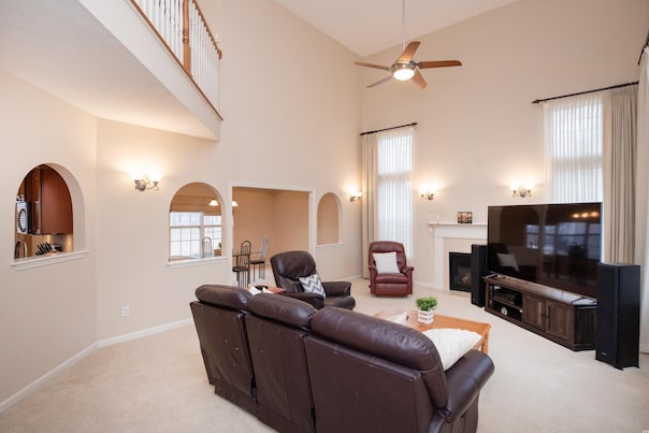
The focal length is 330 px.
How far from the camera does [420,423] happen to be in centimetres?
156

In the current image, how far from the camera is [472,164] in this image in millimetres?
6413

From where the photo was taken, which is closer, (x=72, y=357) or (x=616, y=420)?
(x=616, y=420)

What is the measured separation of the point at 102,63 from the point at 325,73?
5.43 m

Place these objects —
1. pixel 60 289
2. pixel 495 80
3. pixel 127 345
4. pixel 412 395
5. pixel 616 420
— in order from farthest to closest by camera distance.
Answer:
pixel 495 80, pixel 127 345, pixel 60 289, pixel 616 420, pixel 412 395

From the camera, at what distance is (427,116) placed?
699 centimetres

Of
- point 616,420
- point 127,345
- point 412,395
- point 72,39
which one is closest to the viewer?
point 412,395

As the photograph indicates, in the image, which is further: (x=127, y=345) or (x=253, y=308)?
(x=127, y=345)

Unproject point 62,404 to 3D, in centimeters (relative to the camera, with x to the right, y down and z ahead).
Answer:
(-220, 158, 279)

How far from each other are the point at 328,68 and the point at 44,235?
5.96 meters

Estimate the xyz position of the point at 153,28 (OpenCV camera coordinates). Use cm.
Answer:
(-132, -145, 251)

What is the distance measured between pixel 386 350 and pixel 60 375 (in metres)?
3.50

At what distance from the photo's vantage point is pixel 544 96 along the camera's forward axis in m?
5.55

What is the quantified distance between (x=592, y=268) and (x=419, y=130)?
425 cm

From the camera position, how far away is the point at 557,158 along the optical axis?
5.34 meters

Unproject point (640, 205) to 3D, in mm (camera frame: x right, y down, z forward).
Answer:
(3567, -122, 3701)

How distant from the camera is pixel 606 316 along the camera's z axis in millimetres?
3402

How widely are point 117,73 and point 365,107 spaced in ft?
20.5

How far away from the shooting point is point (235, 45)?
5430mm

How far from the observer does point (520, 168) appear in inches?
228

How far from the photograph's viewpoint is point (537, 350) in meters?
3.80

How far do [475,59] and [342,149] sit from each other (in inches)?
126

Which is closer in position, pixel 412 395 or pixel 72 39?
pixel 412 395
